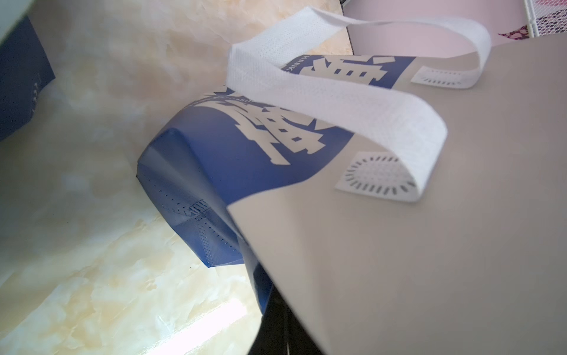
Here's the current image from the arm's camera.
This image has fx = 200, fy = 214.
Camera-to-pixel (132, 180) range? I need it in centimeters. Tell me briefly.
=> Approximately 18.2cm.
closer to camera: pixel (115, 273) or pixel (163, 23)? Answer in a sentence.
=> I'd say pixel (115, 273).
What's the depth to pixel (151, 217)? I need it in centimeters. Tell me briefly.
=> Approximately 18.6cm.
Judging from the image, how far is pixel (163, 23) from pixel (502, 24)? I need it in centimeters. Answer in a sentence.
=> It's about 57.9cm.
